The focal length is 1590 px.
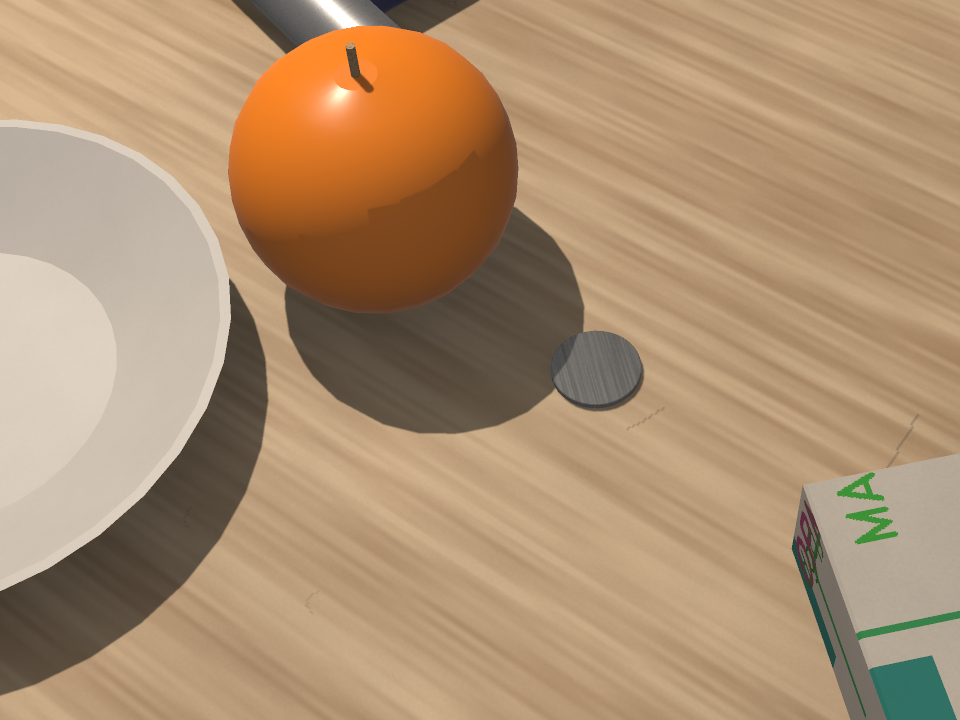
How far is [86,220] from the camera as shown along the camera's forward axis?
18.78 inches

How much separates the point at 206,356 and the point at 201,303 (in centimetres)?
2.0

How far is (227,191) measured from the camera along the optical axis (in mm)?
495

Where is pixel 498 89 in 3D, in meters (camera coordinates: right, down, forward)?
(0.006, -0.087, 0.511)

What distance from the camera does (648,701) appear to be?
0.388 metres

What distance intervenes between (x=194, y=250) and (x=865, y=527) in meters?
0.203

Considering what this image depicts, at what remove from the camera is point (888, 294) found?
0.453 metres

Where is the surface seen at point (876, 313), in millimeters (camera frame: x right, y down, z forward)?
(112, -13, 449)

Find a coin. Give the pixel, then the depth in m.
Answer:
(596, 369), 0.443 m

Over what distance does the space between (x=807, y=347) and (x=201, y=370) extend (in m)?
0.167

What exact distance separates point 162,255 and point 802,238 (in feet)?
0.612

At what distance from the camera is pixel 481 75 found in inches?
17.24

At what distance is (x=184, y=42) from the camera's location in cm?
53.5

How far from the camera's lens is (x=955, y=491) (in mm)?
377

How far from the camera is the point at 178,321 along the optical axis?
0.448 m

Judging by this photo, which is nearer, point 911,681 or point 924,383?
point 911,681

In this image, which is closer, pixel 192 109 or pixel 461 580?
pixel 461 580

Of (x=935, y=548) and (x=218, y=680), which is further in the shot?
(x=218, y=680)
